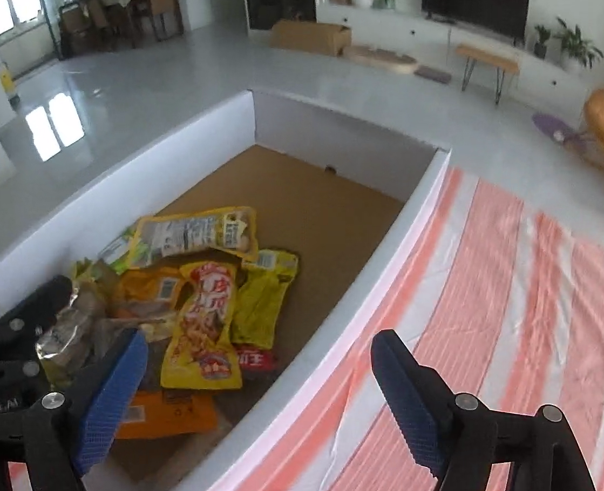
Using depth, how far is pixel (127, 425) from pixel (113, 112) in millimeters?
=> 2293
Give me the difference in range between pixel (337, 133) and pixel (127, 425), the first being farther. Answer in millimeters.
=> 216
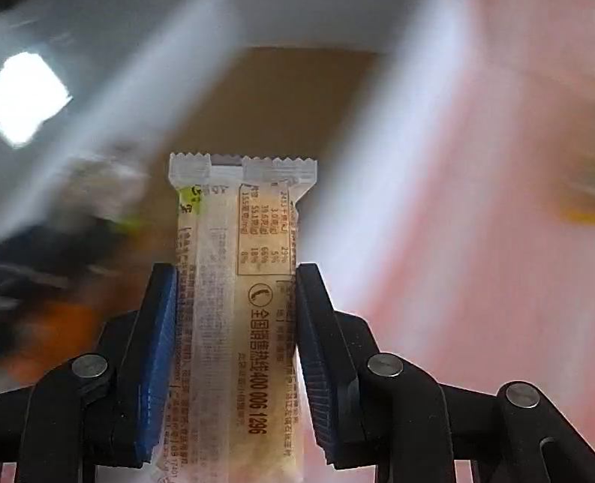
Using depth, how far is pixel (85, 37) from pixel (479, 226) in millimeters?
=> 2546
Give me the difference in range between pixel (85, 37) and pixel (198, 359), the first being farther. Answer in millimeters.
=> 2086
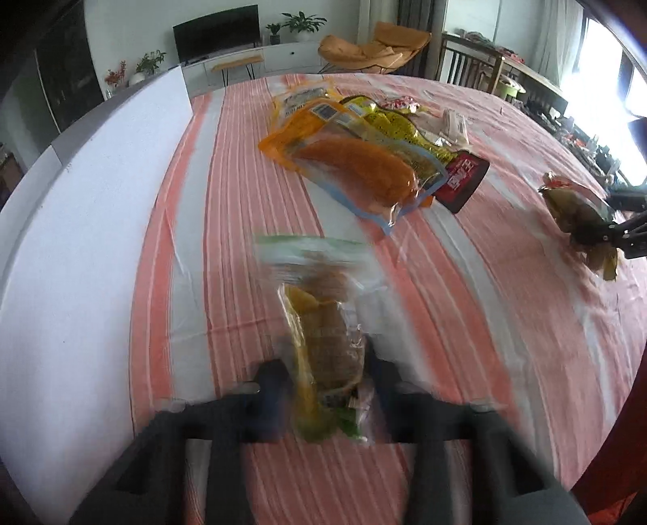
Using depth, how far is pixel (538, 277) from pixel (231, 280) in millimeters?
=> 224
